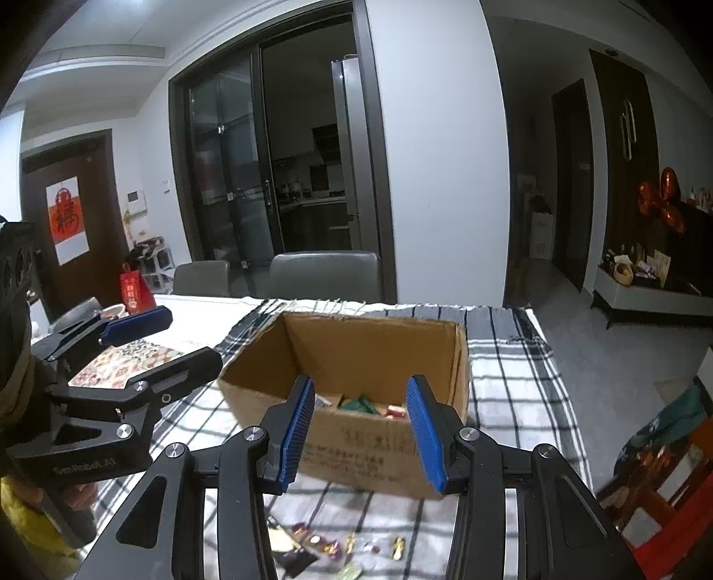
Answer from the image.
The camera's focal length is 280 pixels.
The black-and-white checked cloth at (513,393) to the green packet at (359,404), how far? Measure in mm. Roughly is fine. Return JSON. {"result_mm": 239}
what's the real distance the open cardboard box at (370,451) to the surface at (227,312)
Measure in mm. Roughly is fine. Return JSON. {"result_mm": 670}
camera to the black-and-white checked cloth at (513,393) distance pls
Measure in mm. Roughly is fine. Return JSON. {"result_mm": 366}
Can you tell how far the green packet at (359,404) is from the camera? Measure in mm. Roughly is fine. Return JSON. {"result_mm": 360}
The open cardboard box at (370,451) and the surface at (327,151): which one is nearer to the camera? Return JSON. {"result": "open cardboard box at (370,451)"}
What distance is the surface at (306,222) from the camera at? Measure in mm. Roughly is fine. Return JSON. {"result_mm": 3534}
Work out how far the surface at (377,91) is from the camera's viewpoint. Measure in mm. Roughly is fine. Return JSON. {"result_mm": 1023}
